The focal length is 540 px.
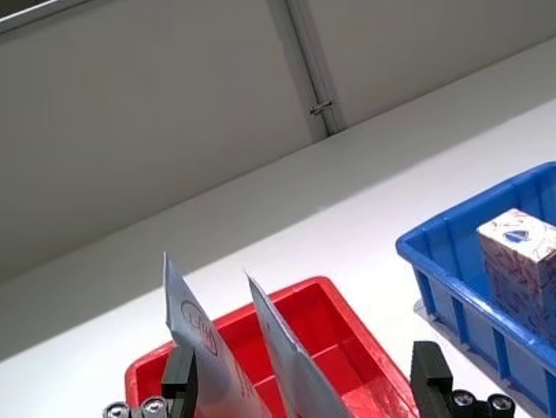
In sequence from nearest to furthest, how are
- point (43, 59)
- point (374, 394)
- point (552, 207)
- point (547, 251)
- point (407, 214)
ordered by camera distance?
point (547, 251)
point (374, 394)
point (552, 207)
point (407, 214)
point (43, 59)

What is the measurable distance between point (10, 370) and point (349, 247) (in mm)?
412

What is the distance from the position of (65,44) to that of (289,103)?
0.347m

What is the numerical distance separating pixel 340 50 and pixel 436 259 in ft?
1.664

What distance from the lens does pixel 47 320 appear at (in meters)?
0.688

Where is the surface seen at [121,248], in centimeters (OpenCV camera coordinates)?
(-22.6, 5.7, 78.1)

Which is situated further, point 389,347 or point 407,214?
point 407,214

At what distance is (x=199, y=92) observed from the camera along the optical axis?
0.828m

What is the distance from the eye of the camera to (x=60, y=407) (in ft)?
1.752

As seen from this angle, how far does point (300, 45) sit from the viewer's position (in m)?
0.841

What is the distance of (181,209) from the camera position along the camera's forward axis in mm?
831

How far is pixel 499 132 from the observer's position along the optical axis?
71.9cm

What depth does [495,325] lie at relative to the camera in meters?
0.341

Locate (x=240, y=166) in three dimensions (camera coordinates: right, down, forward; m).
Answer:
(-0.062, -0.071, 0.898)

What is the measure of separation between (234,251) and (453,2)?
22.19 inches

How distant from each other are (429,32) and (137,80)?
483 mm

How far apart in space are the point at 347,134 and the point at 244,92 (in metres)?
0.180

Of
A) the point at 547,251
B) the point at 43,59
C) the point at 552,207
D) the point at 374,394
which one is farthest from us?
the point at 43,59

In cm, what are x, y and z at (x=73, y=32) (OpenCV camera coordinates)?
(-28.3, -24.4, 73.8)

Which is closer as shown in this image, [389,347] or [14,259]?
[389,347]

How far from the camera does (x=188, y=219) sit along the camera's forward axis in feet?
2.598

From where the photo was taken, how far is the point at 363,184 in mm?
719
